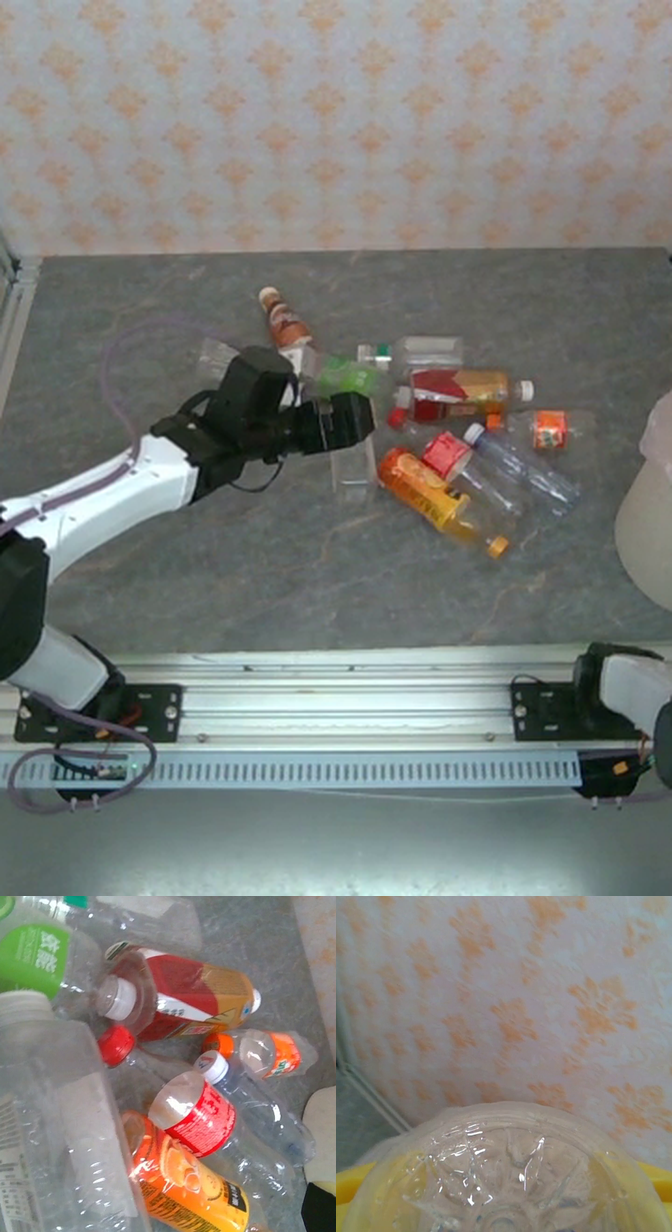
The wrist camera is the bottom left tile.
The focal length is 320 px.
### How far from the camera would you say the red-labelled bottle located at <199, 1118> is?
About 247 mm.

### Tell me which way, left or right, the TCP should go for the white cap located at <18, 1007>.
Left.

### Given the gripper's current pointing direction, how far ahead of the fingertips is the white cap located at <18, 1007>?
About 106 mm.

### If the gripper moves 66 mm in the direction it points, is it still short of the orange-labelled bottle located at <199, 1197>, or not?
Yes.

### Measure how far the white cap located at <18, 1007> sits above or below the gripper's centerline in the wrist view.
Up by 33 mm.

